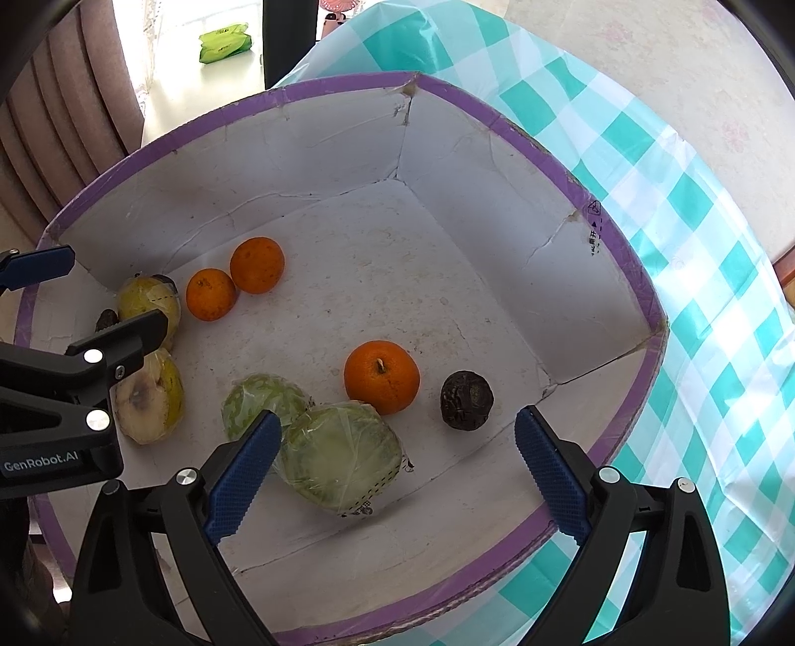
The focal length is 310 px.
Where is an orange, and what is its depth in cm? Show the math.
Position in the image: (382, 375)
Endpoints: (348, 358), (416, 394)
Apparent span = √((416 − 348)² + (394 − 358)²) = 77 px
Physical span ≈ 4.4 cm
Distance from the camera = focal length × physical span ÷ apparent span = 310 × 4.4 ÷ 77 = 17.7 cm
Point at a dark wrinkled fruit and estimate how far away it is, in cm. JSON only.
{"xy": [467, 400], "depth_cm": 17.4}
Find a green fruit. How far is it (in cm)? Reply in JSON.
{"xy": [341, 454], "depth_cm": 13.5}
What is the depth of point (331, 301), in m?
0.22
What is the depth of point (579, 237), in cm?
15.4
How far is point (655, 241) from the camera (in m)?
0.26
